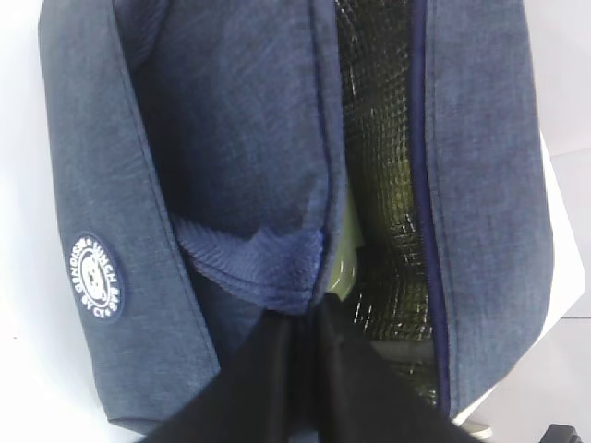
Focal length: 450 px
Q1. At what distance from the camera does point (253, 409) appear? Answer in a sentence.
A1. The camera's distance to point (253, 409) comes out to 70 mm.

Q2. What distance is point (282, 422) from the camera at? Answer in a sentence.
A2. Relative to the camera, point (282, 422) sits at a depth of 68 mm.

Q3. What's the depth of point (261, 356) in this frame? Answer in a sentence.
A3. Along the camera's viewing axis, point (261, 356) is 86 mm out.

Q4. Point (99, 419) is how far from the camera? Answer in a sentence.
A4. Seen from the camera, point (99, 419) lies at a depth of 215 mm.

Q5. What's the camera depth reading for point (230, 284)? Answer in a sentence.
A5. Judging by eye, point (230, 284) is 111 mm from the camera.

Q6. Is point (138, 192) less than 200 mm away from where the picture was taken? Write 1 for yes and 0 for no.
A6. 1

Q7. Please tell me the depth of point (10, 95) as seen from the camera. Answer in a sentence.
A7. The distance between the lens and point (10, 95) is 211 mm.

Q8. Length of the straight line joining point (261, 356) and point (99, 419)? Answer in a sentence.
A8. The 3D distance between point (261, 356) and point (99, 419) comes to 171 mm.

